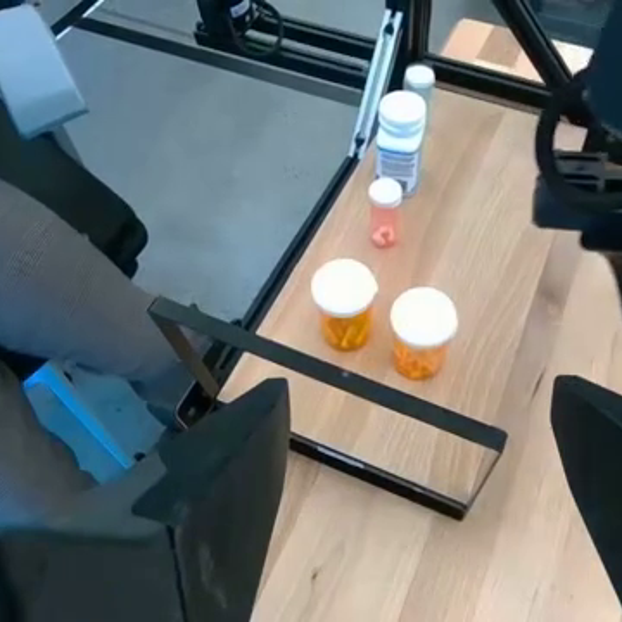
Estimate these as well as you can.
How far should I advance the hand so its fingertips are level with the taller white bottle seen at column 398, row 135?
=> 0.389 m.
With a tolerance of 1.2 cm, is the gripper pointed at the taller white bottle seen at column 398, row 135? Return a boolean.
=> False
